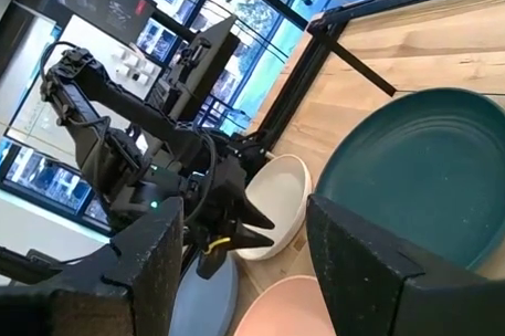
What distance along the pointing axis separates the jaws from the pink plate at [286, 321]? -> 19.5 cm
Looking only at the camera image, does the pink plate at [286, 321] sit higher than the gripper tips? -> No
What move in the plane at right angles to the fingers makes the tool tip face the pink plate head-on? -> Right 6.8 cm / down 24.8 cm
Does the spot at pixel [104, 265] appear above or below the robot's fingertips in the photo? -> Below
